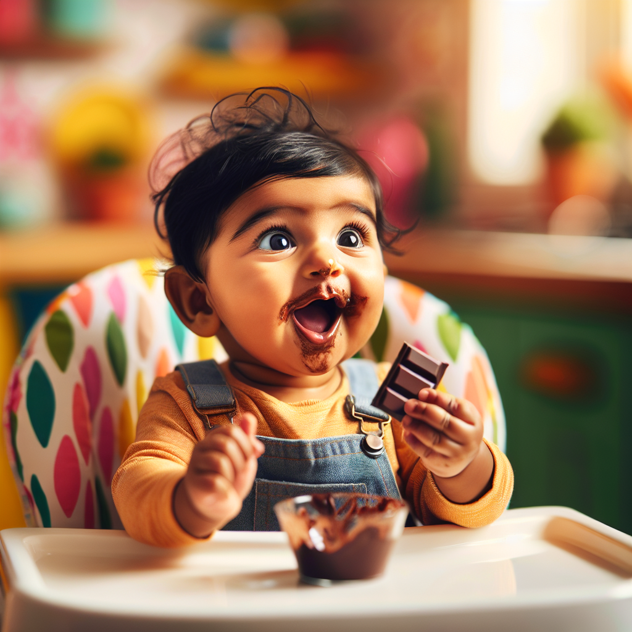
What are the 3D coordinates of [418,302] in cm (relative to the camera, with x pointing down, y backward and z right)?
(-2, -93, 12)

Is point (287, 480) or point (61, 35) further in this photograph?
point (61, 35)

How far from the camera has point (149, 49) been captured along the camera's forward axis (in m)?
2.13

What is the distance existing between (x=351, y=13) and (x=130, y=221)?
2.96 feet

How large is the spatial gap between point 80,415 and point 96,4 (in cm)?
156

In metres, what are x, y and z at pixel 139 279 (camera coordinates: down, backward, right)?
(-0.04, -0.90, -0.20)

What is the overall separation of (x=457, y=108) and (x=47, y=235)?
1.10m

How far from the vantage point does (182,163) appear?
0.99 meters

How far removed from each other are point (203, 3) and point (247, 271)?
69.3 inches

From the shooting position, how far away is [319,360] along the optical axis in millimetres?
647

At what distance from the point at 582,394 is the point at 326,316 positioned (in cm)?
78

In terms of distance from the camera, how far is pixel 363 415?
0.71m

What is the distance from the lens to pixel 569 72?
1.93 meters

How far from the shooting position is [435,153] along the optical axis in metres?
1.99

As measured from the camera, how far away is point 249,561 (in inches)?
21.4

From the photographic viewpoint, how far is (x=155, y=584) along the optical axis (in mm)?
498

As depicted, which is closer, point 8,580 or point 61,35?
point 8,580

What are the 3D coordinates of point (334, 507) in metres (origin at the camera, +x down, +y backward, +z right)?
(0.13, -0.52, 0.01)

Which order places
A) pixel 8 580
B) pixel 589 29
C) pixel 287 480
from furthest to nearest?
pixel 589 29 > pixel 287 480 > pixel 8 580

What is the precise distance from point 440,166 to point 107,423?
1.41 meters

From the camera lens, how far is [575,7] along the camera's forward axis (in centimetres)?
188

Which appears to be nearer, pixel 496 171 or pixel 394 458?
pixel 394 458

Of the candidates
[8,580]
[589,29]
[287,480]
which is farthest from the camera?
[589,29]
